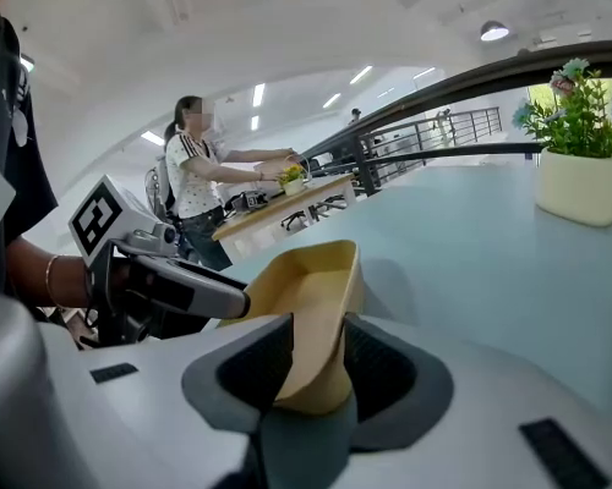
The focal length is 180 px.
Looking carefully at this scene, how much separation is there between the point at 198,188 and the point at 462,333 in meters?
1.29

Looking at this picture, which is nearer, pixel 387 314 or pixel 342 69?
pixel 387 314

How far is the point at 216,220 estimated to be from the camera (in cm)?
111.2

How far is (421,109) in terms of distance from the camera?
1.590ft

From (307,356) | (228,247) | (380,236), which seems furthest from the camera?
(228,247)

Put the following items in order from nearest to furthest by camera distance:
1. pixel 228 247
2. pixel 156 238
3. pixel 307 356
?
pixel 307 356, pixel 156 238, pixel 228 247

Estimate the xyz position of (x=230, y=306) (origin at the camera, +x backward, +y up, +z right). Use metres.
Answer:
(-0.143, -0.050, -0.061)

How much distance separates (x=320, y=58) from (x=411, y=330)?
3.34 metres

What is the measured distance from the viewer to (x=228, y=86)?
5.783 feet

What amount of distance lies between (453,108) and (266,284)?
5792 millimetres

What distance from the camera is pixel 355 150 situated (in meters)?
1.00

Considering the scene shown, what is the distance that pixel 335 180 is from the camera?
955 mm

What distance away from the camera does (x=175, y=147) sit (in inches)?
34.82

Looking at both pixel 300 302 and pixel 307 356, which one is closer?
pixel 307 356

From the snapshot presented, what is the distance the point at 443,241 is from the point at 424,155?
2.023ft

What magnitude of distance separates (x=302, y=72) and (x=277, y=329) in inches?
121.82

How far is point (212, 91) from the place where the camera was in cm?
172.1

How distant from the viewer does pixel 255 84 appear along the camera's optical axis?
1.88 metres

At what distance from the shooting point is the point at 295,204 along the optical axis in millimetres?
921

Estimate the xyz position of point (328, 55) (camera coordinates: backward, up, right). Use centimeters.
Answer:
(-194.2, 283.2, 29.3)

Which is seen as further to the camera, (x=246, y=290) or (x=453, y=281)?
(x=246, y=290)

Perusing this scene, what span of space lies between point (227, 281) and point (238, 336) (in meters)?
0.14

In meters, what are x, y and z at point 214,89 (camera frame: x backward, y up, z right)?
(-1.726, 1.884, -1.183)
